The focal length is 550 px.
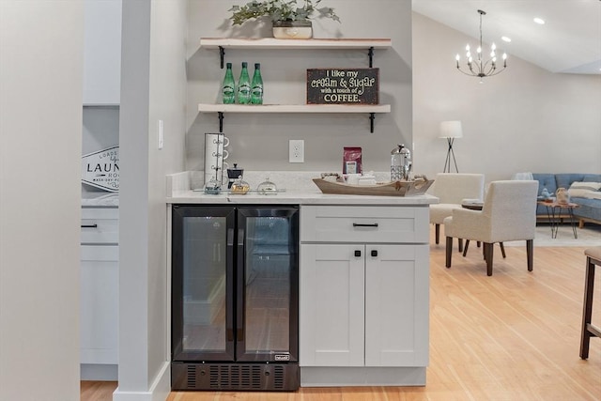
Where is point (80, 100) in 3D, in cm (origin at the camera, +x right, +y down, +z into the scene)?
(-48, -22, 119)

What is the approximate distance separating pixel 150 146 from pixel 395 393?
1530 mm

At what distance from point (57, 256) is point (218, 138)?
1785 millimetres

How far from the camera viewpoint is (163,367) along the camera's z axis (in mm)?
2449

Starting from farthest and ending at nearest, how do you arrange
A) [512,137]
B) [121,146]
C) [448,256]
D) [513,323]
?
1. [512,137]
2. [448,256]
3. [513,323]
4. [121,146]

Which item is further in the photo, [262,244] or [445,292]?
[445,292]

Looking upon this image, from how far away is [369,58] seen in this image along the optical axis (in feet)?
9.71

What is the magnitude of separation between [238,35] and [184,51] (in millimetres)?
305

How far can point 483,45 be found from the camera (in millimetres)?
9414

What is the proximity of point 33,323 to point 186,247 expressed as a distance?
152 cm

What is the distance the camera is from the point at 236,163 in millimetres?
2967

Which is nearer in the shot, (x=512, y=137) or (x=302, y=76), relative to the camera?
(x=302, y=76)

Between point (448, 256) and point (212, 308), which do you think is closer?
point (212, 308)

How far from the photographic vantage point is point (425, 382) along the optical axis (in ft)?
8.45

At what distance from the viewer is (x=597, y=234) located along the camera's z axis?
8086 mm

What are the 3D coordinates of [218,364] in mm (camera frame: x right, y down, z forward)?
(-379, 758, 2527)

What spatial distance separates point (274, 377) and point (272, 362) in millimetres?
65

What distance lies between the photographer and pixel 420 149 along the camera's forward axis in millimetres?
9398

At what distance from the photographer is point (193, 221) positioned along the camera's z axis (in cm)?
253

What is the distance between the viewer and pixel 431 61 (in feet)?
30.8

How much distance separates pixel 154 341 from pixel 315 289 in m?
0.74

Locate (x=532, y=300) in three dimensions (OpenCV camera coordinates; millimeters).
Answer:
(1804, 780, 4254)

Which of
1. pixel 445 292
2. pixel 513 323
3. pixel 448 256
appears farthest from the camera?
pixel 448 256
